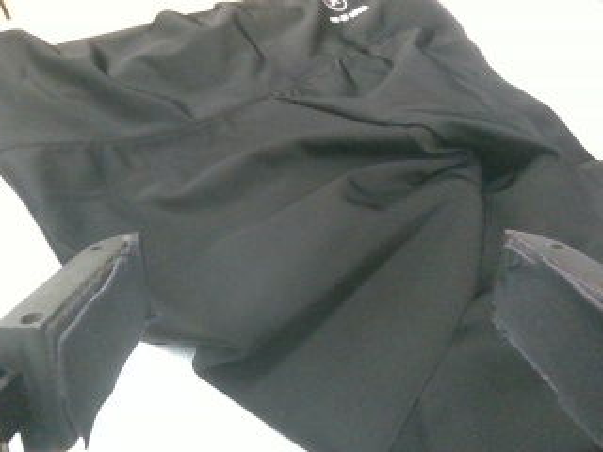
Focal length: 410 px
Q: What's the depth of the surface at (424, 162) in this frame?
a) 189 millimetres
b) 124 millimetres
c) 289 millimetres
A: a)
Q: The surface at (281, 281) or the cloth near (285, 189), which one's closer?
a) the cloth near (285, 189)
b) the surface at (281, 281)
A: b)
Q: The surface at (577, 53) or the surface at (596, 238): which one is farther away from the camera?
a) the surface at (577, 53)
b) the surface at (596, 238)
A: a)
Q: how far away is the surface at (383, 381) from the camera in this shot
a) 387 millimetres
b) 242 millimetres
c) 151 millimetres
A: c)
